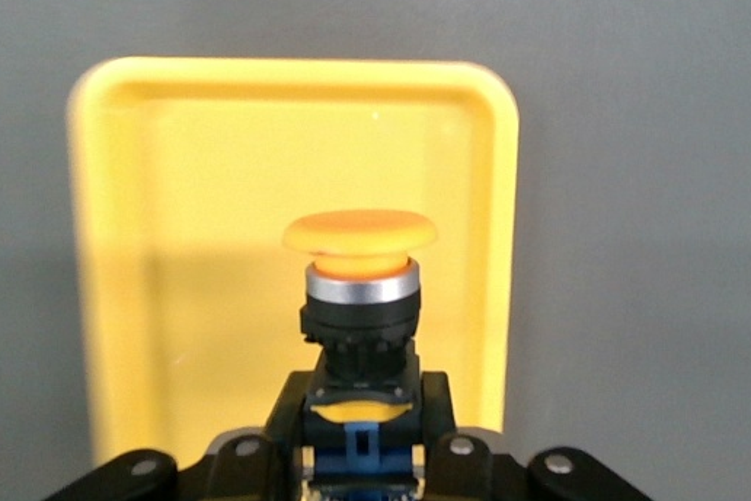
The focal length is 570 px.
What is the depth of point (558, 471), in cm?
10.6
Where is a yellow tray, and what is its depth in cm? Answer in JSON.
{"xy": [203, 153], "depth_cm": 36.7}
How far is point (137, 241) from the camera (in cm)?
37.2
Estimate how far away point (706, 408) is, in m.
0.404
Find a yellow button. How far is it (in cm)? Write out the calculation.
Position in the image: (354, 243)
Endpoints: (284, 244), (427, 244)
Apparent size = 427 − 284 = 143 px
Real size ≈ 3.6 cm
Depth = focal length × real size ÷ apparent size = 570 × 3.6 ÷ 143 = 14.3 cm
